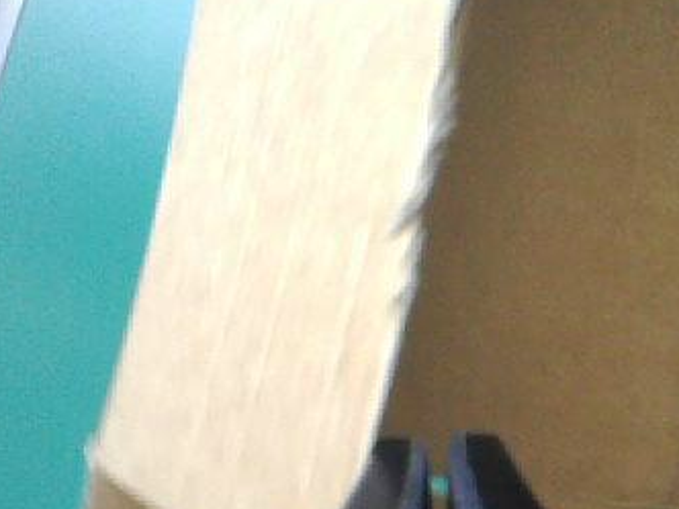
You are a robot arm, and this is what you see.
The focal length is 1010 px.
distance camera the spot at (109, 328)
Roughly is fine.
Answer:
20 in
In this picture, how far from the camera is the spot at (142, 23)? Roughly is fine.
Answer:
20 in
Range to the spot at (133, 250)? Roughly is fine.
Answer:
20 in
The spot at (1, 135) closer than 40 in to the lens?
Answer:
Yes
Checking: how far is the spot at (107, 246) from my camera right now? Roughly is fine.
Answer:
20 in
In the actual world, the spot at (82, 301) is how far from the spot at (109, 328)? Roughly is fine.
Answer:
1 in
